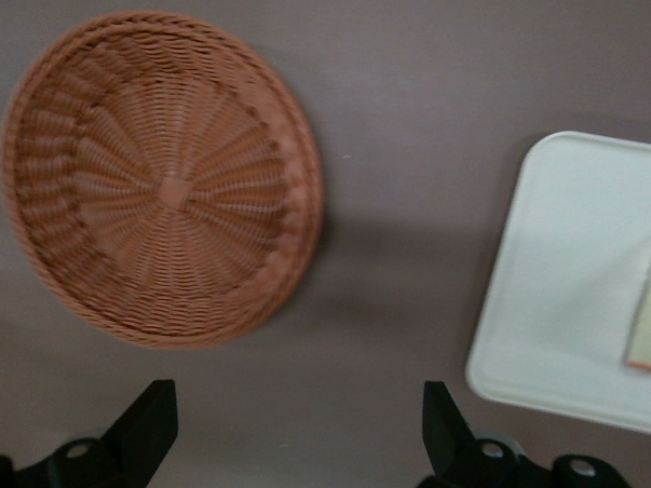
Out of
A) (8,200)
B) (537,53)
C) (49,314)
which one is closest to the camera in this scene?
(537,53)

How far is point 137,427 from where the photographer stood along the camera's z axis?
118 millimetres

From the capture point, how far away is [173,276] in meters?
0.43

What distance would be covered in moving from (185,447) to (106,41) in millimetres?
431

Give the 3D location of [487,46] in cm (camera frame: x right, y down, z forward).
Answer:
(13.9, -16.9, 35.6)

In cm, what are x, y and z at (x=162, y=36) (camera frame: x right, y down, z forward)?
(-13.3, -16.9, 34.5)

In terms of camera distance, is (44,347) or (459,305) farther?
(44,347)

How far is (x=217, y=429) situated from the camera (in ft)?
1.57

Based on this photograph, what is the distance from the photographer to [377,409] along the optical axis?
1.462 feet

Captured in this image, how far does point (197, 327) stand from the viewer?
40.6 centimetres

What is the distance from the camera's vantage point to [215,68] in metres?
0.36

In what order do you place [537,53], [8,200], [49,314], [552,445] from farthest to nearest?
[49,314], [552,445], [8,200], [537,53]

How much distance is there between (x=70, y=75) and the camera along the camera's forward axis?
14.55 inches

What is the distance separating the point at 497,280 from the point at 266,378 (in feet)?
0.86

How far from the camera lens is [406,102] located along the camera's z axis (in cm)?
37.4

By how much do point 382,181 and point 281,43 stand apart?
15.3 cm

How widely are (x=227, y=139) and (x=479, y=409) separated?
1.219 feet

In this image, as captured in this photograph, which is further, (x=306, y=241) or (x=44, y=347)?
(x=44, y=347)

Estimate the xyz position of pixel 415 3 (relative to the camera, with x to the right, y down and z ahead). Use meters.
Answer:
(0.076, -0.205, 0.357)

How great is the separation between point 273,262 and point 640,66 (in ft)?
1.17

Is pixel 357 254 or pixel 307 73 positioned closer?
pixel 307 73

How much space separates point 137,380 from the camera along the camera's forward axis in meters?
0.48

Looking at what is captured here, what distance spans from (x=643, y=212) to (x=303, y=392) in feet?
1.22
